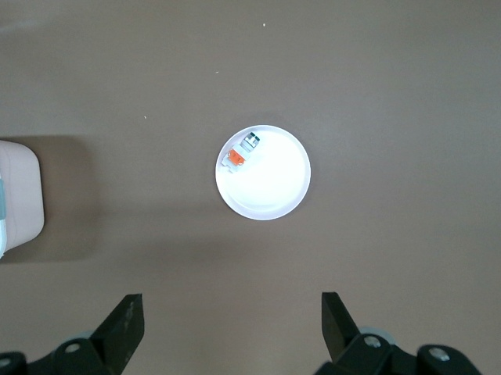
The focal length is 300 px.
For a straight-on approach to the plate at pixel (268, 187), what lateral and vertical repositioning does the gripper need first (metres)? Roughly is fine. Answer in JSON. Count right and up as positive. -> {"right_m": 0.05, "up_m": 0.01}
The plate: how far in front of the fingers, along the direction the hand points (metres)? Roughly is fine. Answer in JSON. -> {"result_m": 0.45}
